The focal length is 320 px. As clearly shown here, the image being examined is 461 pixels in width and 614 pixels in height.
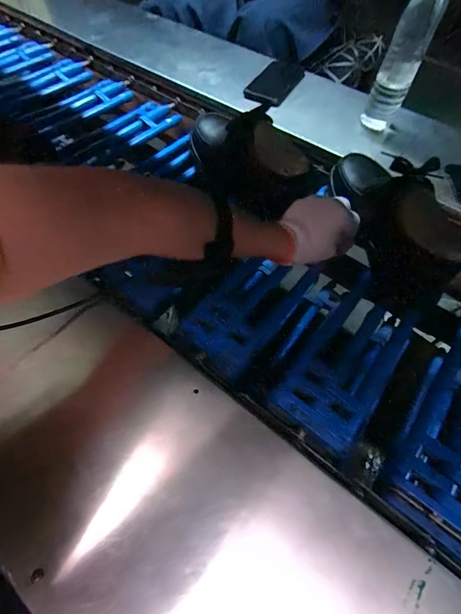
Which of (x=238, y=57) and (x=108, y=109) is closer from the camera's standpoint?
(x=108, y=109)

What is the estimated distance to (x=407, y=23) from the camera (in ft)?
1.647

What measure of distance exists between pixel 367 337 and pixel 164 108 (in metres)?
0.609

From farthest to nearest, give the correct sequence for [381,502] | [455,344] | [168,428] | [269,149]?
[168,428], [269,149], [455,344], [381,502]

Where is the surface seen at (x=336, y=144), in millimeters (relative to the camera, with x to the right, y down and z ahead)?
(192, -298, 598)

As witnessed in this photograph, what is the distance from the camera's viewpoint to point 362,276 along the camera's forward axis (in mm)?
440

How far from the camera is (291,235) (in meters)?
0.418

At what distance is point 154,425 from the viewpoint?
55.2 cm

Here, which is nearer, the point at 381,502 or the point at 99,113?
the point at 381,502

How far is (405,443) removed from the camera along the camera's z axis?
13.69 inches

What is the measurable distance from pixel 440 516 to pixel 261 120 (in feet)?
1.717

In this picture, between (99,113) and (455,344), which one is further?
(99,113)

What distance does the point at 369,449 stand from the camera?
13.40 inches

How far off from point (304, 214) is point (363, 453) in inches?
11.85

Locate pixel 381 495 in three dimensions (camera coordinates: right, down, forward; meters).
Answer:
(0.148, 0.186, 0.316)

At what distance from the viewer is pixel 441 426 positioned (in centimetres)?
36.3

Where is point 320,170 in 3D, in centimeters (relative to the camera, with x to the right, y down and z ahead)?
(15.9, -24.5, 58.2)

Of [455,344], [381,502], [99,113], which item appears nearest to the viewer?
[381,502]

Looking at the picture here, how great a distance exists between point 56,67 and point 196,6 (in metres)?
0.417

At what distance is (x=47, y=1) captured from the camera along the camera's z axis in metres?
0.922

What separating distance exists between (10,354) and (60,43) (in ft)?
2.828

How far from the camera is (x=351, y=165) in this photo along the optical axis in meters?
0.506

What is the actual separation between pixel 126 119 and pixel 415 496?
0.761m
